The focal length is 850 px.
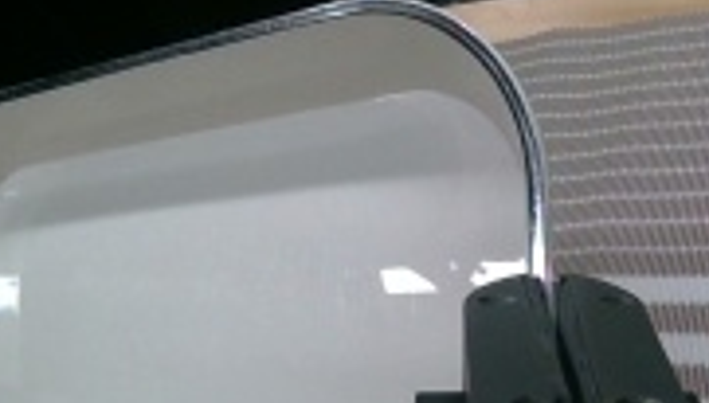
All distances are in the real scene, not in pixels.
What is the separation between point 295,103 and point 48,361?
0.074 metres

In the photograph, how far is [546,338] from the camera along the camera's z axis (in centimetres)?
8.8

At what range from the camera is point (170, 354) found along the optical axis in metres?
0.174

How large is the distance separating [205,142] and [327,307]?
4.7 cm

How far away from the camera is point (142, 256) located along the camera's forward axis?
0.183 meters

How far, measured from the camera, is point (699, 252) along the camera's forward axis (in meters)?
0.254

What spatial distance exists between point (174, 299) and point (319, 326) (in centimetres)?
3.4

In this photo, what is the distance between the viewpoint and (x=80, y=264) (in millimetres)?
188

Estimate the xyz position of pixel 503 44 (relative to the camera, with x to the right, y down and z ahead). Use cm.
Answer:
(7.0, -7.2, 39.6)

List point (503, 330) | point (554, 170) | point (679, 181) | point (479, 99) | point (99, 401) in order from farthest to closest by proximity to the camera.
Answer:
point (554, 170) > point (679, 181) > point (99, 401) > point (479, 99) > point (503, 330)

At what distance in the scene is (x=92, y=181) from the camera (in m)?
0.193

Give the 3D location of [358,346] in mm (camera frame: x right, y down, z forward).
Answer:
(1, 27, 155)

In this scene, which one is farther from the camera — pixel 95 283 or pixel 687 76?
pixel 687 76

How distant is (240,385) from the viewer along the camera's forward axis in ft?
0.543

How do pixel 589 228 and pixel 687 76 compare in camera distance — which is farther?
pixel 687 76

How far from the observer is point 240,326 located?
0.169 metres

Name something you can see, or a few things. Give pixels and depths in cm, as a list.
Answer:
- tray (217, 338): 17.1 cm

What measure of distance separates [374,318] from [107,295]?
0.061 meters
